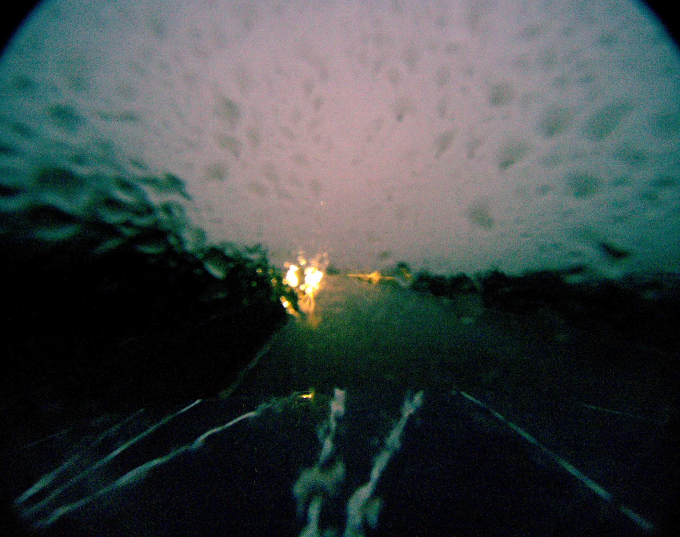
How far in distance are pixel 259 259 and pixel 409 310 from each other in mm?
24476

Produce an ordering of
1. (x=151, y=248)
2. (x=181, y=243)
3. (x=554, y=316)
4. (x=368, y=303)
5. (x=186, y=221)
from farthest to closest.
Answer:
(x=554, y=316)
(x=368, y=303)
(x=186, y=221)
(x=181, y=243)
(x=151, y=248)

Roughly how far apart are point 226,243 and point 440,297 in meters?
12.0

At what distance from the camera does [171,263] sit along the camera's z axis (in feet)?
24.2

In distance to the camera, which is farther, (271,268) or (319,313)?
(271,268)

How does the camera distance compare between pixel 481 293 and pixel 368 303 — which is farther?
pixel 368 303

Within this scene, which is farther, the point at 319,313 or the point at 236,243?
the point at 236,243

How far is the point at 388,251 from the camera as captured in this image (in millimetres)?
3042

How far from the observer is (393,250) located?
114 inches

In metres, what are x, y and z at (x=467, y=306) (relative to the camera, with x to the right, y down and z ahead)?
(4.93, 1.40, 9.33)

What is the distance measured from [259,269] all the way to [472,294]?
943 inches

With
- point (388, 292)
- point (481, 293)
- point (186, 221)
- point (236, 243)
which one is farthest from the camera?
point (388, 292)

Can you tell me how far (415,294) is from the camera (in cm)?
1384

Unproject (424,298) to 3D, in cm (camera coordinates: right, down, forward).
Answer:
(431, 140, 1236)

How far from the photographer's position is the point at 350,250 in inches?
122

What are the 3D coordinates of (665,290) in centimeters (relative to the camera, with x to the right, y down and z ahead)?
(5570, 341, 4099)

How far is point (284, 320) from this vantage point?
27.7ft

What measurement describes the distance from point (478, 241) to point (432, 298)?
10.1 metres

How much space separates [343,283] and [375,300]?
13818 millimetres

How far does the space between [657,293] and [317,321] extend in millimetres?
67164

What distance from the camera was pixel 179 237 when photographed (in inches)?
315

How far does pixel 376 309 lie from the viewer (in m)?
9.41

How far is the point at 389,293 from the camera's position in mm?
14977
